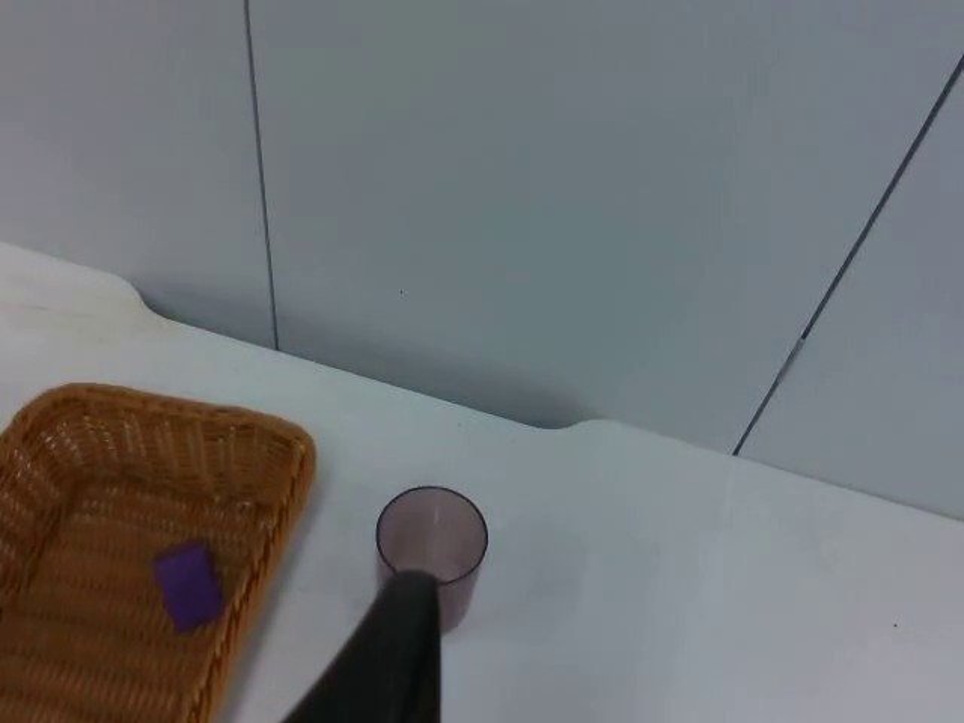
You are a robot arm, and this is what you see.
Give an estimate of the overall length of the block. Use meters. 0.054 m
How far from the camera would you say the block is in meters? 0.597 m
